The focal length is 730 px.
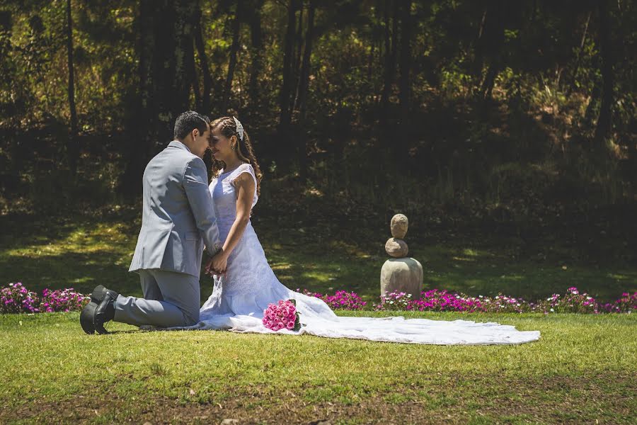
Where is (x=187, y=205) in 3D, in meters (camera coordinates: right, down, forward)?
(-1.26, -0.07, 7.06)

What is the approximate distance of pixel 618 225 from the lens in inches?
699

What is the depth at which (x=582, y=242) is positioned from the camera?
16.9 meters

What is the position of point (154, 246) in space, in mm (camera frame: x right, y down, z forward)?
(-1538, 316, 6875)

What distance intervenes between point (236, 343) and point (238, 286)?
1.28 m

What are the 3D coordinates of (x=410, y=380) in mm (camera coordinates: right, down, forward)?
(710, 1292, 5629)

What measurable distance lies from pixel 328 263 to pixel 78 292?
5.21 m

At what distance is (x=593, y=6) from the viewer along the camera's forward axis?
72.4 feet

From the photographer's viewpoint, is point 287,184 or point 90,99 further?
point 90,99

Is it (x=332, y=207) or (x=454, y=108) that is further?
(x=454, y=108)

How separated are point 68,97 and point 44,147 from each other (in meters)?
3.07

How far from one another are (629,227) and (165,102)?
11.2m

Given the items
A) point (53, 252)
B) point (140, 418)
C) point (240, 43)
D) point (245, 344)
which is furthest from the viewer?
point (240, 43)

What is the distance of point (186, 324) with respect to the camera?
7.19 meters

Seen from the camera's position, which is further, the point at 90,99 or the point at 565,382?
the point at 90,99

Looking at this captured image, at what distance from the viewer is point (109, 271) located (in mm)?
13820

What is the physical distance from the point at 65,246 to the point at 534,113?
15.5 meters

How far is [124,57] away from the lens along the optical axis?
24547 millimetres

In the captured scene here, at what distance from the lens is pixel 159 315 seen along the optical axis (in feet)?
22.9

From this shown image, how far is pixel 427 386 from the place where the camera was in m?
5.54

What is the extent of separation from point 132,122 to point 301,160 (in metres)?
5.82

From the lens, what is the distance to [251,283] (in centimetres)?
770

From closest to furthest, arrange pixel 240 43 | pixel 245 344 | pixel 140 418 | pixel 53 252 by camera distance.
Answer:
pixel 140 418, pixel 245 344, pixel 53 252, pixel 240 43
